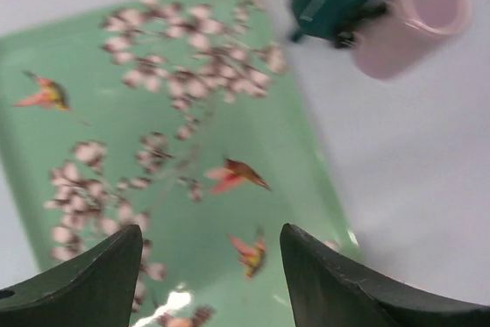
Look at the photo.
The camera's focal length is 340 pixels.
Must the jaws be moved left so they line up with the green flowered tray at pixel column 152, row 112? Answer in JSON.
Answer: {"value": true}
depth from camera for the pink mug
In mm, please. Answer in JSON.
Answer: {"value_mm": 332}
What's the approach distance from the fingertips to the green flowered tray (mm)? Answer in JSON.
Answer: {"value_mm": 213}
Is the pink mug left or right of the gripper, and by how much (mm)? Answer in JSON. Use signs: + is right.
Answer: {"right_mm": 213}
